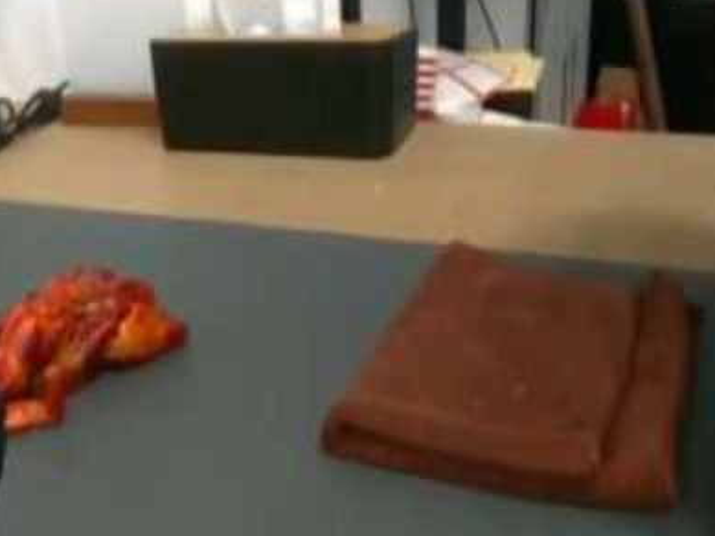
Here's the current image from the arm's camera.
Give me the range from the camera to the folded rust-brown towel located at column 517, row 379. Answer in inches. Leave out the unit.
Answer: 17.7
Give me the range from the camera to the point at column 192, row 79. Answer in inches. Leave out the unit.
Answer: 32.9
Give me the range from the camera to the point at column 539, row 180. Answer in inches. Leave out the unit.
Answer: 29.2
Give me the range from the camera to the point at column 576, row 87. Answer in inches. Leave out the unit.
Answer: 104.5
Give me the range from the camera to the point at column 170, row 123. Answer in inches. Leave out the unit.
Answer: 33.7
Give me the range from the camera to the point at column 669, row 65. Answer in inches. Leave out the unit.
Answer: 104.5
